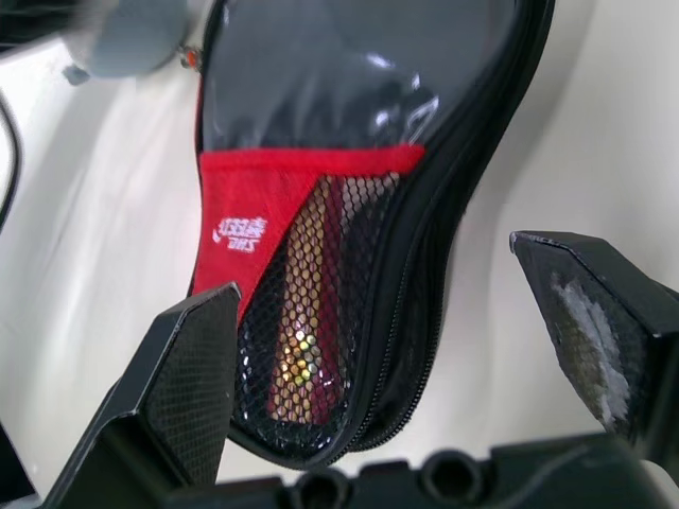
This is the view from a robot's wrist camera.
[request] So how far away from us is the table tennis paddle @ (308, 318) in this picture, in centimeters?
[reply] 15.0 centimeters
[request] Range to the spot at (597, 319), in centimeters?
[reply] 6.9 centimeters
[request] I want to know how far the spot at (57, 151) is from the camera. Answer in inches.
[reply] 12.5 inches
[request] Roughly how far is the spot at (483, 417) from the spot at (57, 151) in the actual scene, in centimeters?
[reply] 34.6 centimeters
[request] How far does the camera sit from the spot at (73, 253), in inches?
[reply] 10.8 inches
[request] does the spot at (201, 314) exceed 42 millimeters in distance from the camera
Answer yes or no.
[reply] yes
